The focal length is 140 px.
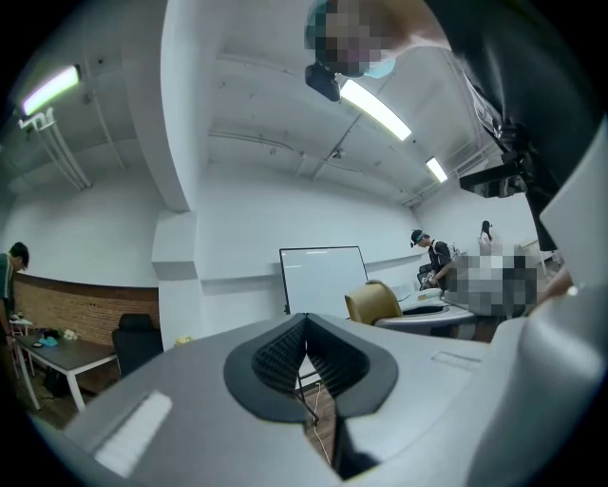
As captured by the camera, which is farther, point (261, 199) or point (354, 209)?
point (354, 209)

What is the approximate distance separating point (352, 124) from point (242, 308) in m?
2.85

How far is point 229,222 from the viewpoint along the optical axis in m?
1.54

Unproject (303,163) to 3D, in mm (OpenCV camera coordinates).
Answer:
(-41, -1267, 2092)

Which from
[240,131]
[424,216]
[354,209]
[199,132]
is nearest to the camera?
[199,132]

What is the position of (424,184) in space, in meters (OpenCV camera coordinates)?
(3.309, -1.668, 3.197)

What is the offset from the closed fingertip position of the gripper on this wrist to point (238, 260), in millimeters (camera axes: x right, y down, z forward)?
(-725, 125, 1336)

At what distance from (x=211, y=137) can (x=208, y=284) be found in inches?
70.95

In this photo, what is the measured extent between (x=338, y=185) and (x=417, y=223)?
127.34 inches

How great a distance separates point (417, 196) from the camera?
354.8 centimetres

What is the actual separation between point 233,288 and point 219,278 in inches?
8.19

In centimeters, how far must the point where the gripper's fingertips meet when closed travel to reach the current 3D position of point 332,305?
165.1

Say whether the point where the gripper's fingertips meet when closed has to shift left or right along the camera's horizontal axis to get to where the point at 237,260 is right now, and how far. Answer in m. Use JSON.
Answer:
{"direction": "left", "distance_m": 0.734}

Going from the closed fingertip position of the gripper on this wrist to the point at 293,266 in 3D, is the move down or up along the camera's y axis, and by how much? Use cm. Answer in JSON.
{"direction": "down", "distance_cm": 20.1}

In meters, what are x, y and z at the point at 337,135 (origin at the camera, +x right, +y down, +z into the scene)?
(0.494, -1.689, 1.914)

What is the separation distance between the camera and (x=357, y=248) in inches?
82.63

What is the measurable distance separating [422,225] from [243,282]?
5021mm

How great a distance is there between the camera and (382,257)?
252.7cm

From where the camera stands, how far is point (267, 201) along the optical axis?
1.88 metres

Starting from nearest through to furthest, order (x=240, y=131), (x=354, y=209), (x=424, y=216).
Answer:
(x=240, y=131), (x=354, y=209), (x=424, y=216)

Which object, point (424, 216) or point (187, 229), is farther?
point (424, 216)

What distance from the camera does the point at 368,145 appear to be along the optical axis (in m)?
2.08

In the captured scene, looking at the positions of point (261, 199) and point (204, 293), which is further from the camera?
point (261, 199)

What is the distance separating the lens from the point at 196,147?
1.11 m

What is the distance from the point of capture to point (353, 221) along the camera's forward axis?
2520 millimetres

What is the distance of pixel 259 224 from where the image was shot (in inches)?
67.17

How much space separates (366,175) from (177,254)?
10.402 feet
